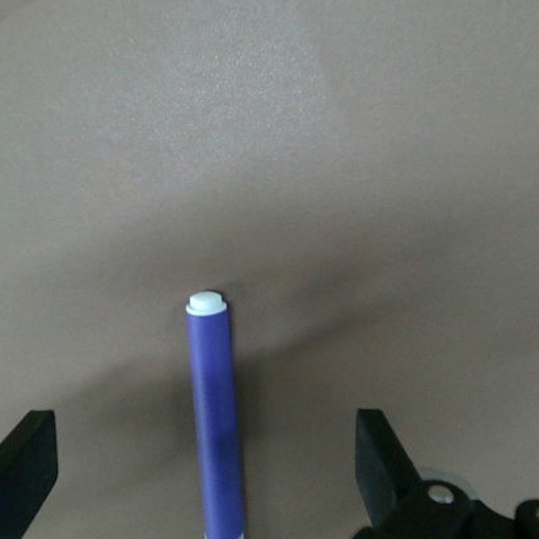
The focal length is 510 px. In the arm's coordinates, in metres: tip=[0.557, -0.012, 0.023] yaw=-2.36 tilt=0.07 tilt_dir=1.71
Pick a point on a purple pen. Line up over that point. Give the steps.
Purple pen: pixel (206, 315)
Spot straight below the gripper: (213, 391)
Offset right in the picture ≈ -0.002 m
Offset up in the picture ≈ 0.029 m
Picture right, in the arm's axes = (cos(yaw), sin(yaw)) = (cos(-2.36), sin(-2.36)) = (-0.710, -0.704)
Picture up, in the arm's axes = (-sin(yaw), cos(yaw)) = (0.704, -0.710)
Move = offset right × picture right + offset up × picture up = -0.002 × (-0.710, -0.704) + 0.029 × (0.704, -0.710) = (0.022, -0.019) m
Target = tip + move = (0.557, -0.012) + (0.022, -0.019) = (0.579, -0.031) m
Distance to move = √(0.022² + (-0.019)²) = 0.029 m
Lined up already (within 0.02 m)? 0.029 ≥ 0.02, so no
